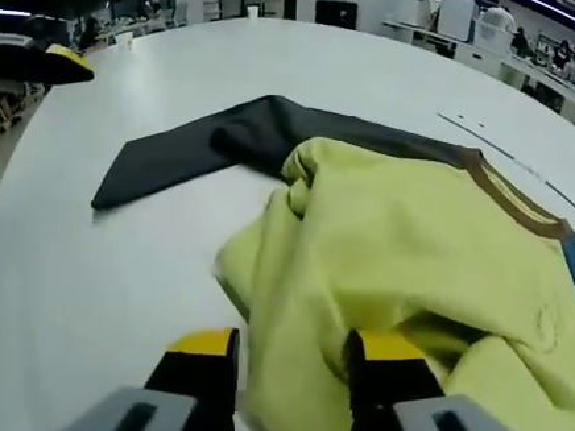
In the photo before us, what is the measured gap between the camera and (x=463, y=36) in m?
1.50

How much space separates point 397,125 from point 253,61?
34.6 cm

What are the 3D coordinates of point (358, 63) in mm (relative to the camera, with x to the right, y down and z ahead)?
(146, -312, 500)

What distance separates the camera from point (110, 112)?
0.33 m

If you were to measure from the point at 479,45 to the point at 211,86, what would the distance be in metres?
2.17

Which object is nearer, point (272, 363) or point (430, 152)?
point (272, 363)

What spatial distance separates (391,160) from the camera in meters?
0.22

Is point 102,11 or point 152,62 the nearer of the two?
point 152,62

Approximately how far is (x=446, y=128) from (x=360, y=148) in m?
0.17

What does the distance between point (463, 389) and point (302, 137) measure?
0.21 metres

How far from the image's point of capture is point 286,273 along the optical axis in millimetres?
132

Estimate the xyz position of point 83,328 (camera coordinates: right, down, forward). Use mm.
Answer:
(-115, 66, 117)

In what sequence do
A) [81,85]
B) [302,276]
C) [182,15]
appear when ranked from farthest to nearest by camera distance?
1. [182,15]
2. [81,85]
3. [302,276]

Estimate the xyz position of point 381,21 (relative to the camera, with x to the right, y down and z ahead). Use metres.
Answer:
(0.876, -1.786, 2.009)

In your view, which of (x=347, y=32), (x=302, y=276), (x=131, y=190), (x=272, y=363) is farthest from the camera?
(x=347, y=32)

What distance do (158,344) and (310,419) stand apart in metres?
0.08

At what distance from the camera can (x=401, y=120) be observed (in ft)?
0.99

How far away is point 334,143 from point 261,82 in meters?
0.24

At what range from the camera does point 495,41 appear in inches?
51.41

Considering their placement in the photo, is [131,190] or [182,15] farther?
[182,15]

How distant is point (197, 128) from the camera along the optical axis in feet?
0.89

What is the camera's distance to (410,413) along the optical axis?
5.2 centimetres

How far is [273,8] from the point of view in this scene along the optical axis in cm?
443.5
